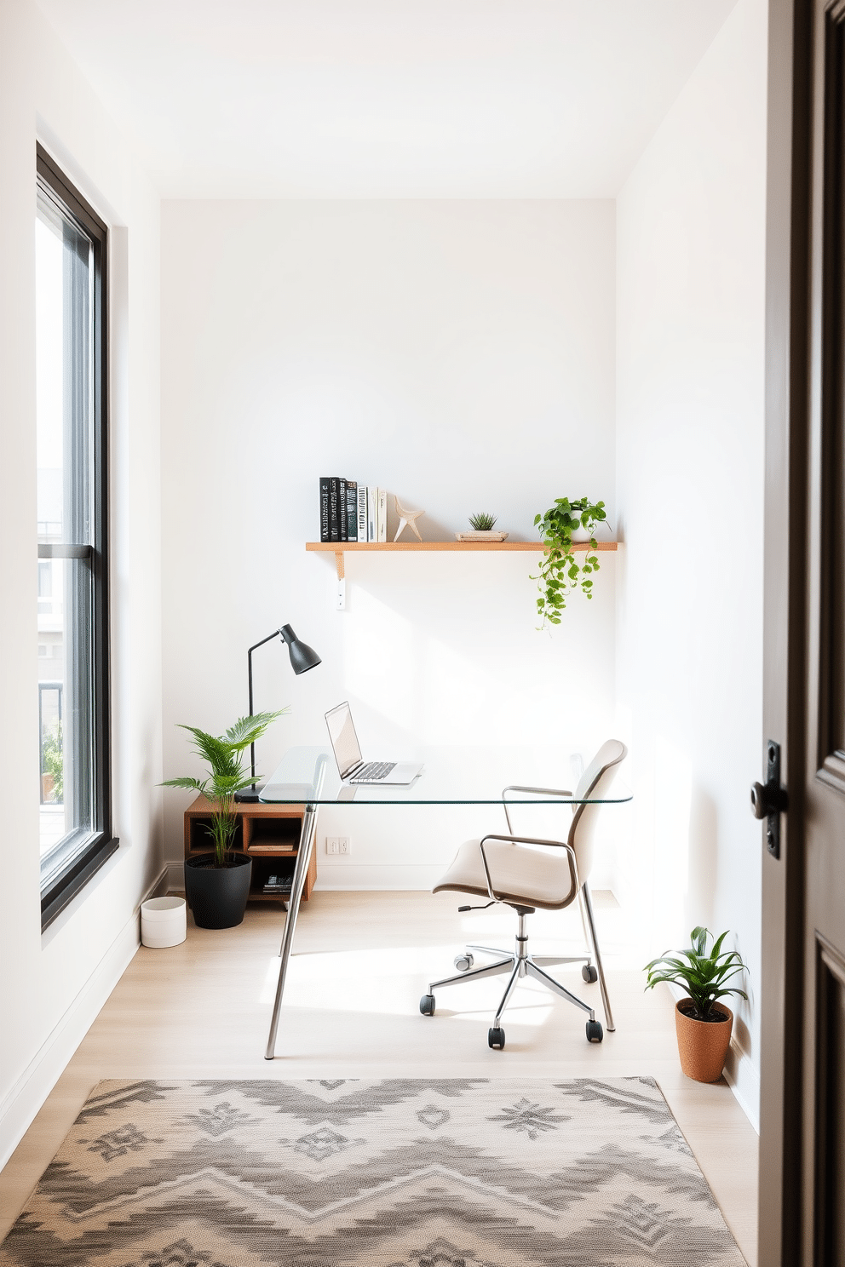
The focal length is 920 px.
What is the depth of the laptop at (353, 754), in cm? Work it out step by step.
Endpoints: (324, 714), (410, 784)
Real size: about 34.3 cm
Size in pixels = sqrt((410 - 324)^2 + (784 - 714)^2) = 111 px
Distance from the camera = focal length * real size / size in pixels = 920 * 34.3 / 111 = 284.3 cm
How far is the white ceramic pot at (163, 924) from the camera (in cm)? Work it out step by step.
Endpoints: (163, 896), (163, 947)
Real size: about 18.5 cm
Size in pixels = 947 - 896 = 51 px
Distance from the camera = focal length * real size / size in pixels = 920 * 18.5 / 51 = 333.7 cm
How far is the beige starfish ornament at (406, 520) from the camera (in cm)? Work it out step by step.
Endpoints: (394, 496), (394, 542)
Real size: about 19.0 cm
Size in pixels = 542 - 496 = 46 px
Distance from the camera = focal length * real size / size in pixels = 920 * 19.0 / 46 = 380.0 cm
